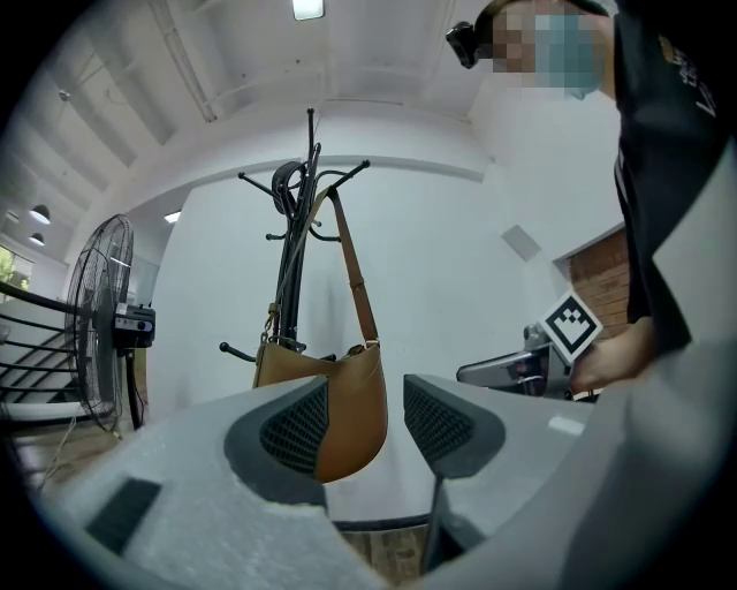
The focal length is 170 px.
From where this photo was taken, how far away is the surface at (346, 168)?
A. 534 mm B. 284 mm C. 151 mm D. 1004 mm
=> D. 1004 mm
From where this photo was taken, how far away is the surface at (400, 180)?
A. 689 mm B. 474 mm C. 1000 mm D. 1452 mm
=> C. 1000 mm
From where this photo was taken, how far away is the surface at (470, 343)?
A. 411 mm B. 125 mm C. 226 mm D. 747 mm
=> D. 747 mm
From where this photo was taken, how far away is the surface at (320, 176)?
A. 103 mm B. 514 mm C. 176 mm D. 301 mm
=> B. 514 mm
From where this photo was taken, how far away is the surface at (374, 328)?
A. 88 mm B. 183 mm C. 381 mm D. 43 mm
=> C. 381 mm
